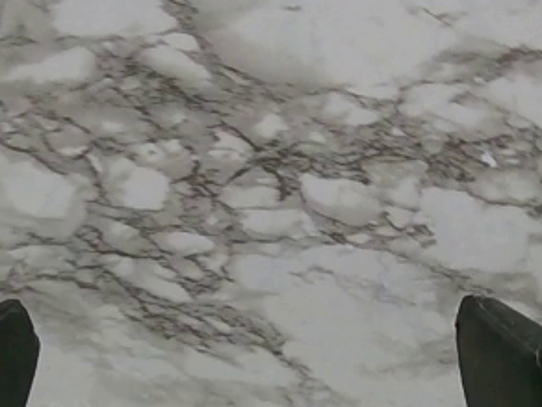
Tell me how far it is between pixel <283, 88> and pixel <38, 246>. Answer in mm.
139
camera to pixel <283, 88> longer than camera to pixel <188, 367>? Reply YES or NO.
YES
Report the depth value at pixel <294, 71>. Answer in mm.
365
